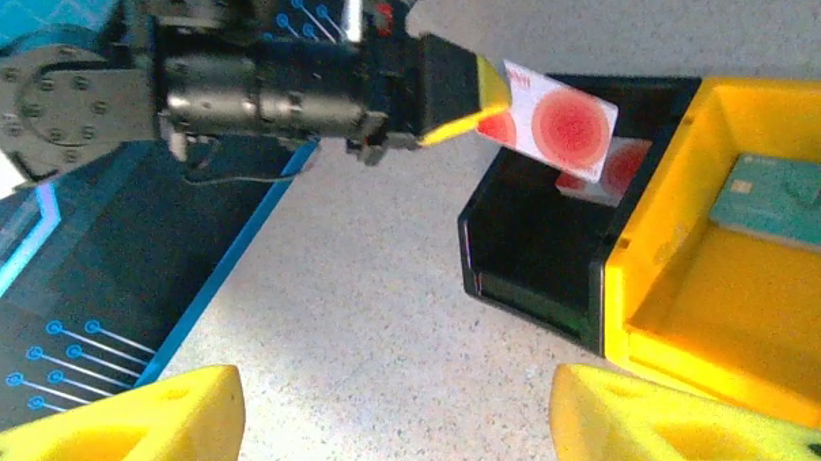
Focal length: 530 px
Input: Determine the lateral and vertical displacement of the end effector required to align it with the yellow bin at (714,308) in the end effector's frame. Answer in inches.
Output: Right 7.8in; down 5.3in.
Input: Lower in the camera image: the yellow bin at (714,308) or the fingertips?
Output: The fingertips.
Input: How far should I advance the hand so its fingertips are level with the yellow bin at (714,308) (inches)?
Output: 7.6in.
